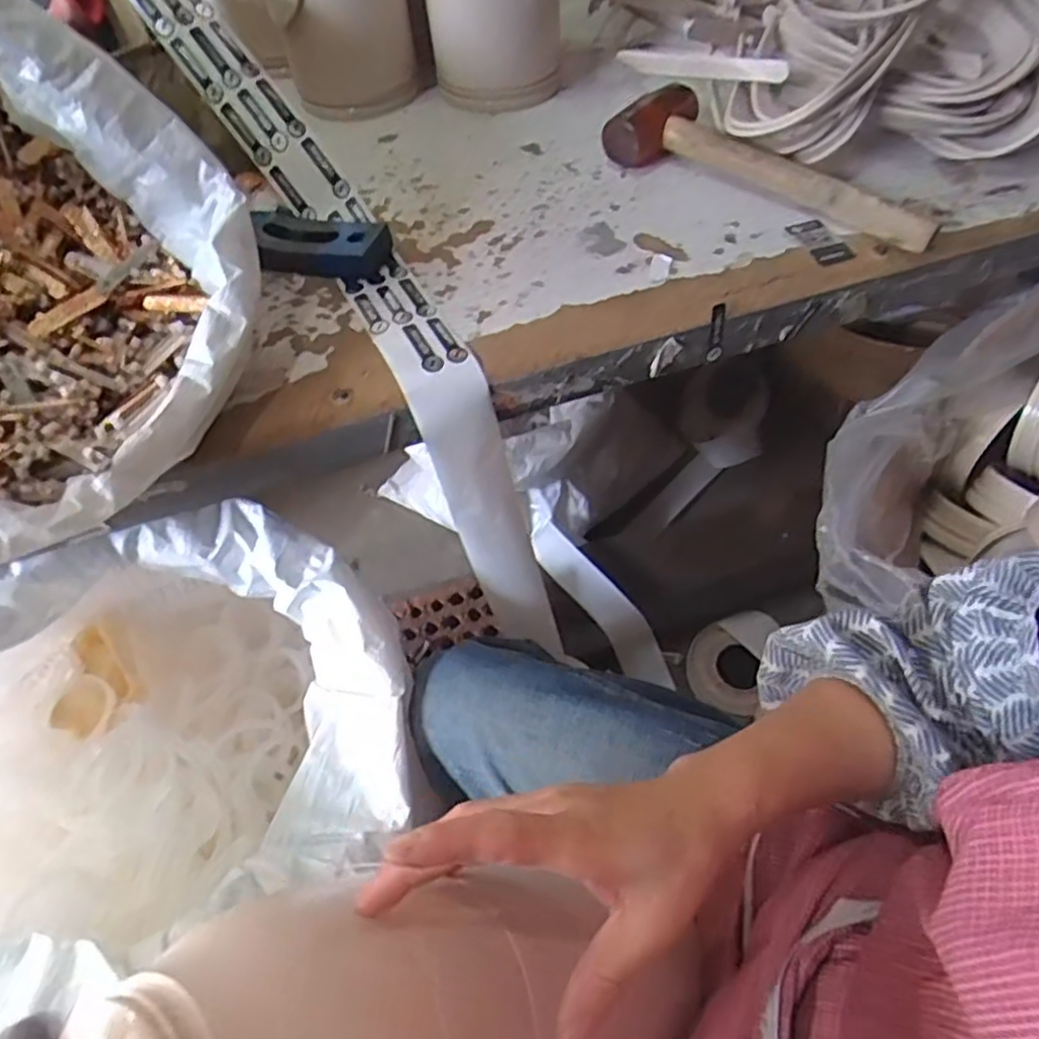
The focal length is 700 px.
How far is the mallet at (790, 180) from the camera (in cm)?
58.9
